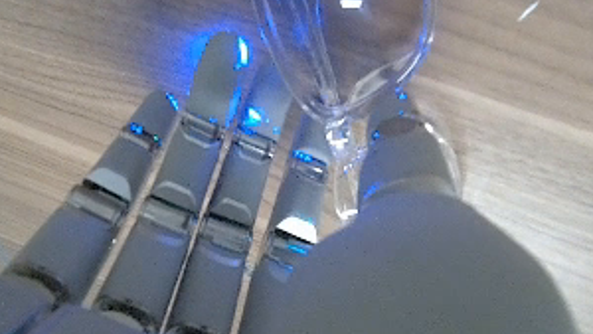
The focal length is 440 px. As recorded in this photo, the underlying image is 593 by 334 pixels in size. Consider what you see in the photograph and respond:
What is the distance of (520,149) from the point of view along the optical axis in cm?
15.7

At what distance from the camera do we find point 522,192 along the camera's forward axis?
0.551 ft

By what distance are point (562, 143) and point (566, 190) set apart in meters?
0.020

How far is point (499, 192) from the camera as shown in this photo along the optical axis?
0.564ft

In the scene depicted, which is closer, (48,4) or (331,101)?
(331,101)

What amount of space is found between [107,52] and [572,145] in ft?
0.596

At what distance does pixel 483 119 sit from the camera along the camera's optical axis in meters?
0.155

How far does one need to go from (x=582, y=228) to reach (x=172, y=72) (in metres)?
0.171

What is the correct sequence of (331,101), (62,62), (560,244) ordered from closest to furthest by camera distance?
1. (331,101)
2. (560,244)
3. (62,62)

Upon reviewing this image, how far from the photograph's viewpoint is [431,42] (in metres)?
0.143

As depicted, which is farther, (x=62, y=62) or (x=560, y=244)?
(x=62, y=62)

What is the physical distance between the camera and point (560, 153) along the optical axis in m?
0.153

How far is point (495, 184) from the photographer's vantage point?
0.170m

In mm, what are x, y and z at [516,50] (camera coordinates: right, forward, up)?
(64, 137, 30)

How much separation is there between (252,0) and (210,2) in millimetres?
19

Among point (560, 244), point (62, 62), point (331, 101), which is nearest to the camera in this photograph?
point (331, 101)

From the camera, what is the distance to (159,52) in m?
0.183

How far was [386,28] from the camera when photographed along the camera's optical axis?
145 millimetres

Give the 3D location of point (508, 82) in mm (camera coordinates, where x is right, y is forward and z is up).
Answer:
(65, 144, 23)

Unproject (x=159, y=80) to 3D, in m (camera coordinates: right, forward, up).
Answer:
(-0.060, 0.194, 0.034)

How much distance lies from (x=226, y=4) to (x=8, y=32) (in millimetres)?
121

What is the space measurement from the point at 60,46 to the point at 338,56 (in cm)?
13.3
